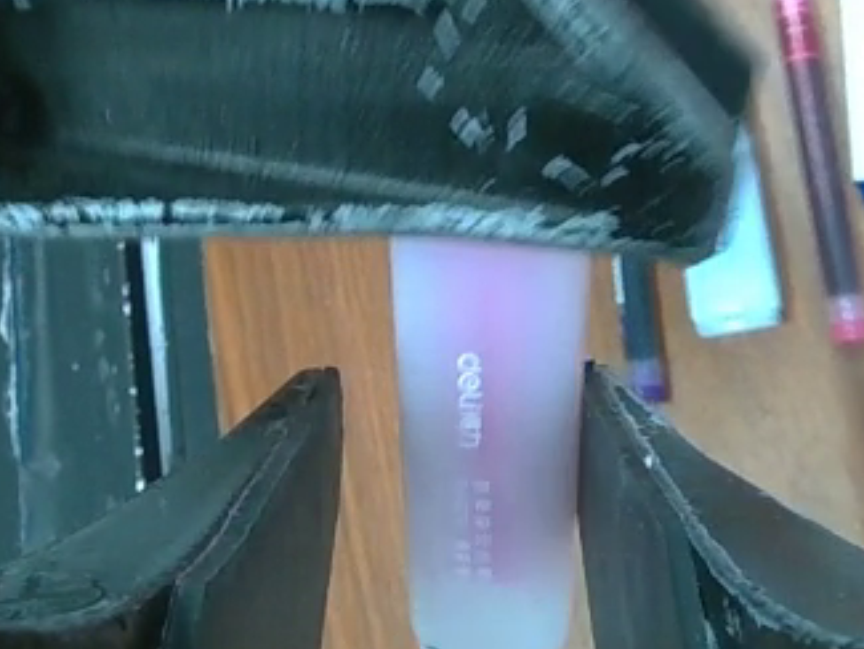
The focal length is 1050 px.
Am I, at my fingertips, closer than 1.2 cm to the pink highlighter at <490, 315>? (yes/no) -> no
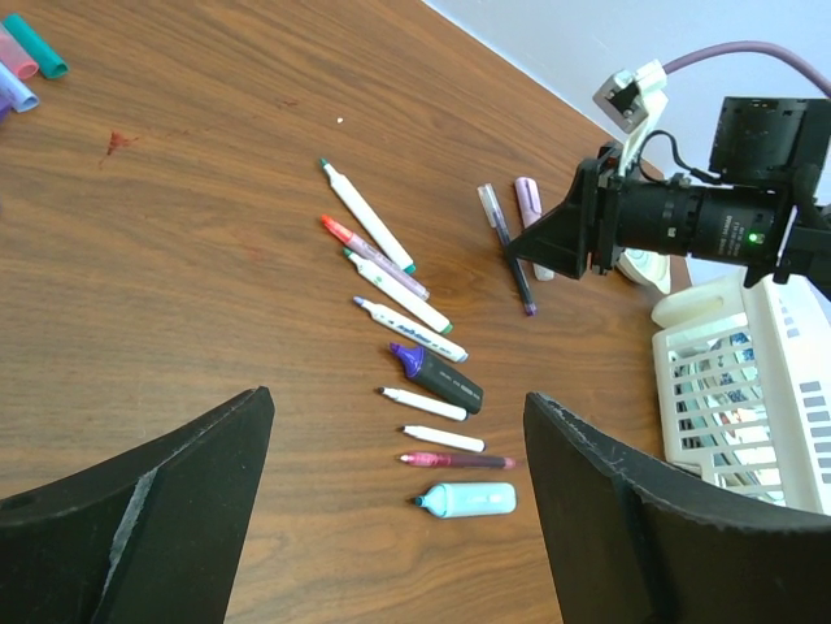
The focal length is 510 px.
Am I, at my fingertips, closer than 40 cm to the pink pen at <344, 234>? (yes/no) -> yes
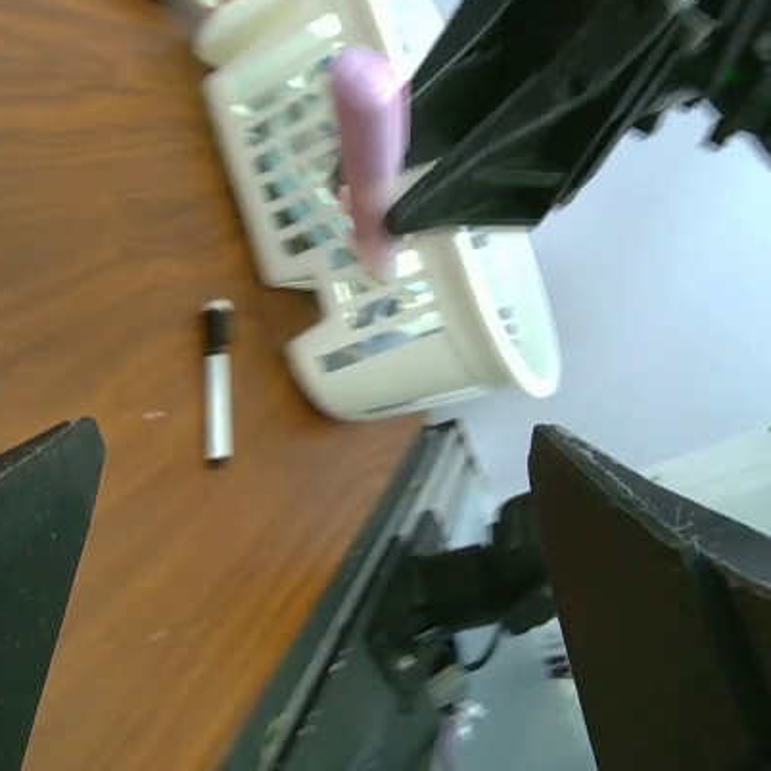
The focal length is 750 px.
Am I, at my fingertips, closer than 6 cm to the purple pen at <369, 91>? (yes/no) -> no
